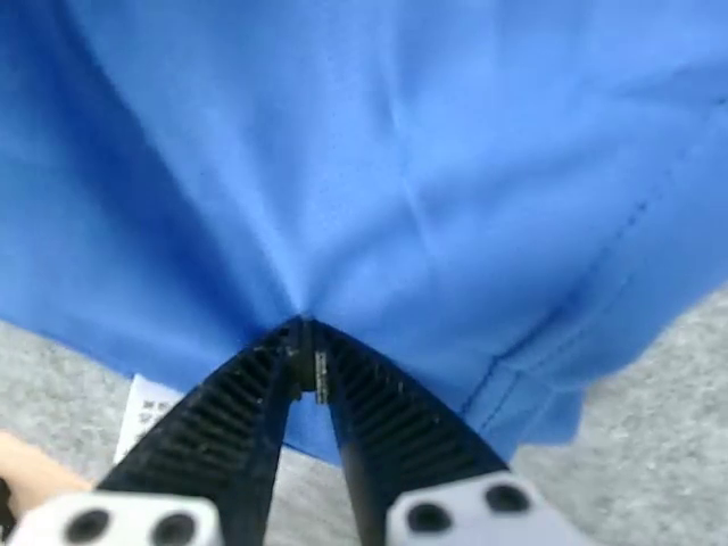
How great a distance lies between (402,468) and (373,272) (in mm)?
51

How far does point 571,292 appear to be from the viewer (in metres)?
0.123

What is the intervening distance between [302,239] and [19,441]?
119 mm

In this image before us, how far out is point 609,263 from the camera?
0.390 feet

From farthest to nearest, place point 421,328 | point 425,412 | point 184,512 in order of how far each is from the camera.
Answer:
point 421,328 > point 425,412 > point 184,512

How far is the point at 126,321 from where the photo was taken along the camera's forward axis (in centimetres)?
13.5

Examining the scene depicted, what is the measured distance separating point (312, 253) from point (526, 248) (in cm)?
5.0

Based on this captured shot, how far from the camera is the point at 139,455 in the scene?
0.087m

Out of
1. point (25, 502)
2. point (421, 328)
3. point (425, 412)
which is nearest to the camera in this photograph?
point (425, 412)

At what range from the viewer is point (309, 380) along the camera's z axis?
0.122 metres

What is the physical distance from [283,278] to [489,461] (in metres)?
0.067

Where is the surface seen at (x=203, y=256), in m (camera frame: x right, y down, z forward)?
(-0.039, -0.003, 0.132)

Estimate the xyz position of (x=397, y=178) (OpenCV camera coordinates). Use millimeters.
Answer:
(9, -20, 118)

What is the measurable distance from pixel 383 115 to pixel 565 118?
3.8 cm

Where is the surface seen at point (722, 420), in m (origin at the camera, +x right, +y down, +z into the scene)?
(0.100, 0.042, 0.141)

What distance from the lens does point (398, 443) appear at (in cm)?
9.2

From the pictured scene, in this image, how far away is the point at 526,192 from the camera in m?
0.114

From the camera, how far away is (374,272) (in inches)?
4.97

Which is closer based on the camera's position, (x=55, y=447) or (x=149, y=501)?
(x=149, y=501)

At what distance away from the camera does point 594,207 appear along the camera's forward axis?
0.114 meters

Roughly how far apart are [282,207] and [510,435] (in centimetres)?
8.4

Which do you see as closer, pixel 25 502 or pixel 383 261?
pixel 383 261

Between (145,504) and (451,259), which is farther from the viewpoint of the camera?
(451,259)
